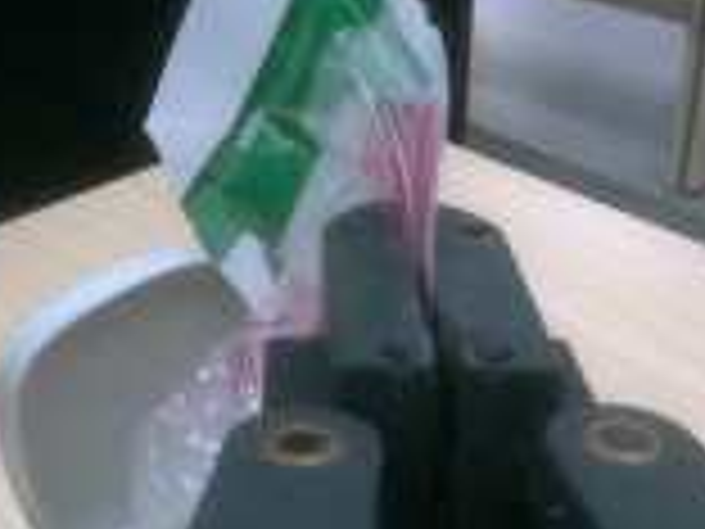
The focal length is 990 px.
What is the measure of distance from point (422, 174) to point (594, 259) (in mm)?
482

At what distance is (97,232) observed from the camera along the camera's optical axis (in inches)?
24.05

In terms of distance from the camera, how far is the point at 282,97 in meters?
0.134

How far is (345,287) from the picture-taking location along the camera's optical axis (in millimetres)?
92

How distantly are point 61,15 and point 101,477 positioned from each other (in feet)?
2.819

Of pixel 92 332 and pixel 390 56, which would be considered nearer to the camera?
pixel 390 56

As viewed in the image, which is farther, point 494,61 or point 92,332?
point 494,61

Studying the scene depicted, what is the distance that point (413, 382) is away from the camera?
0.080 m

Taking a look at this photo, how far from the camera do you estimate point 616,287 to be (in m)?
0.552

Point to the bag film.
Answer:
(318,101)

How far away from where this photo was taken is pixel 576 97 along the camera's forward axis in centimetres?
250.6

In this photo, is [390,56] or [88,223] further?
[88,223]

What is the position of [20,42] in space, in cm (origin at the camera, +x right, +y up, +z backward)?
(-34.3, 22.9, -99.0)

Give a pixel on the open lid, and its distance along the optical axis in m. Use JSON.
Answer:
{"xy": [110, 409], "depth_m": 0.243}

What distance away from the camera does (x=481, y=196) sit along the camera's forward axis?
0.641m

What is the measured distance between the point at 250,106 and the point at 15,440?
0.411 feet

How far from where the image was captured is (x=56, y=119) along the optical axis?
1.054 meters

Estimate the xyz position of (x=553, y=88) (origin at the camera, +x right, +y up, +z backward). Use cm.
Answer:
(52.3, 46.2, -257.0)

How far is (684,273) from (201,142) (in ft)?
1.531
